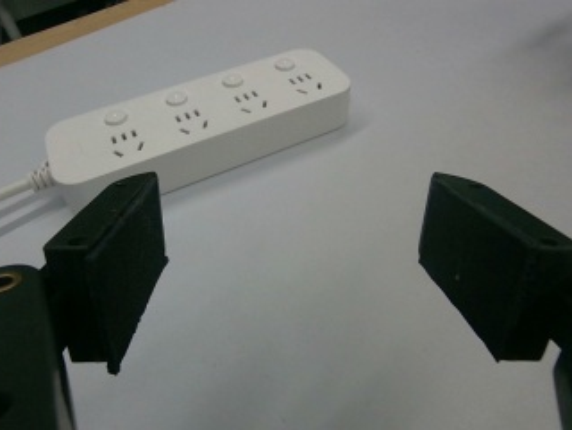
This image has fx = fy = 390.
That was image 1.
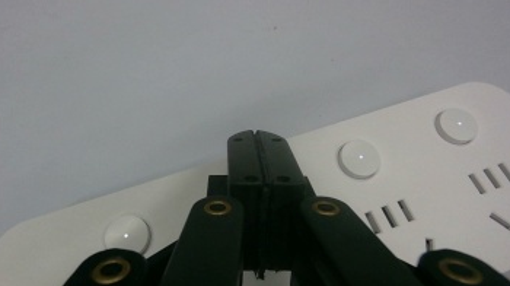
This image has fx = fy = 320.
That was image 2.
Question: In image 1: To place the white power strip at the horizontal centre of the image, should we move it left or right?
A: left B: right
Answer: B

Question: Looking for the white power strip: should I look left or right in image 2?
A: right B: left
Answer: A

